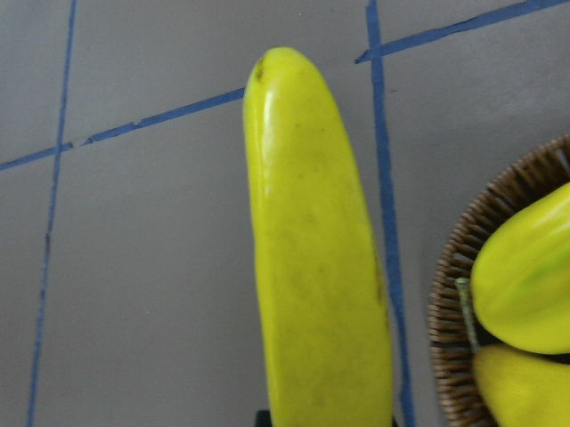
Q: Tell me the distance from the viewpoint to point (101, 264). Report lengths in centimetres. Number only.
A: 43.1
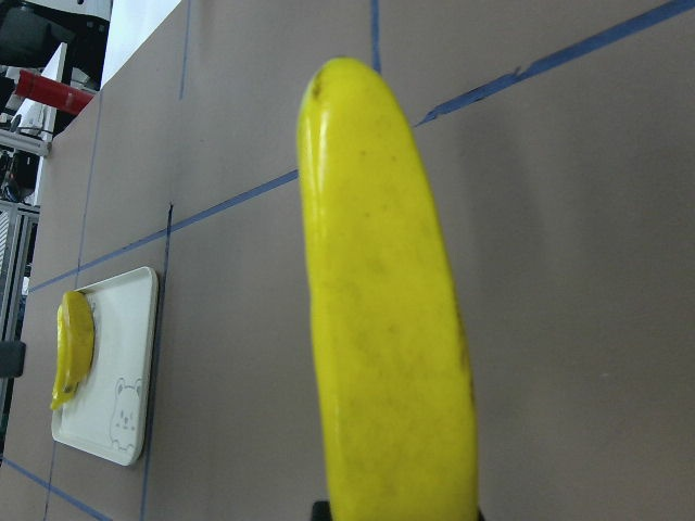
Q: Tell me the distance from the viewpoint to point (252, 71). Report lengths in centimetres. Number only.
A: 61.1
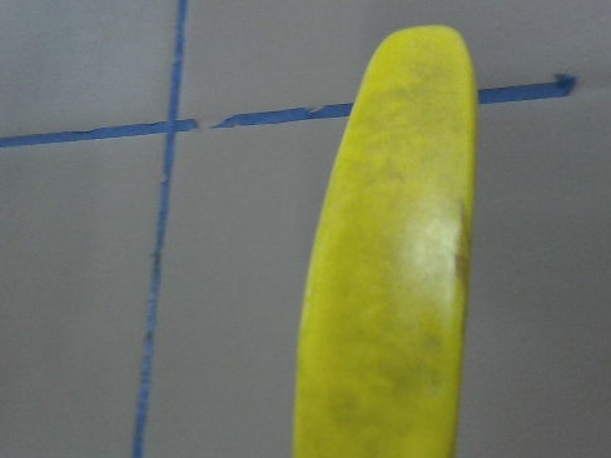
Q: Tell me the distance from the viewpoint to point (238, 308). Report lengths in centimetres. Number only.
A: 42.9
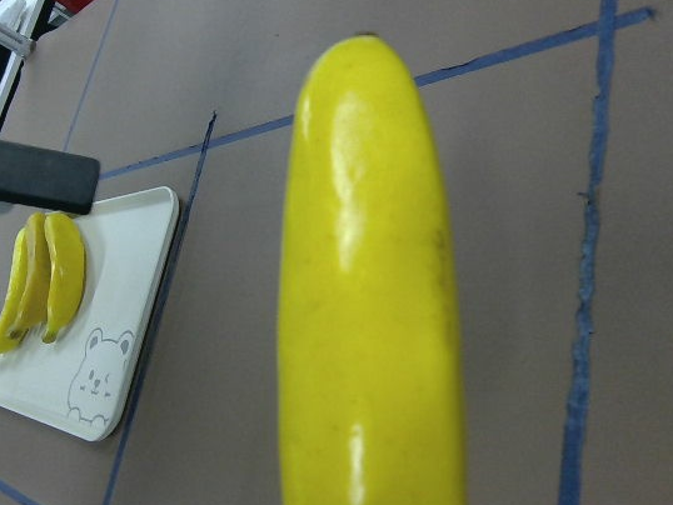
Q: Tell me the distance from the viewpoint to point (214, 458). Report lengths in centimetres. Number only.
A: 43.9
